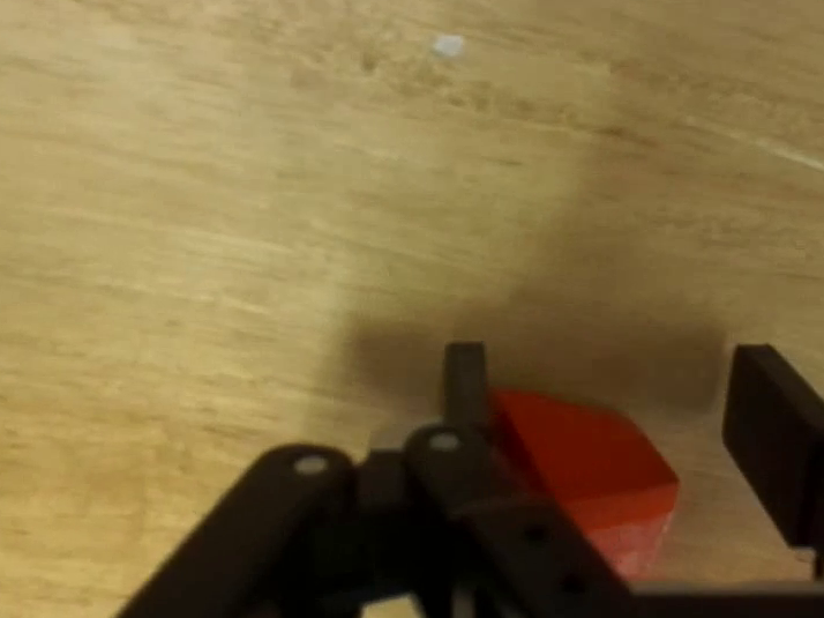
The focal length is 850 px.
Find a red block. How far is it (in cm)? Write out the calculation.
Pixel: (578, 448)
Endpoints: (520, 392), (663, 535)
Size in the image = √((663 - 520)² + (535 - 392)²) = 202 px
Physical size ≈ 3.9 cm
Distance = focal length × physical size / size in the image = 850 × 3.9 / 202 = 16.4 cm
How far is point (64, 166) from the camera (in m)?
0.156
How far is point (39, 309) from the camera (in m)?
0.168
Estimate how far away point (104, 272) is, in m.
0.165
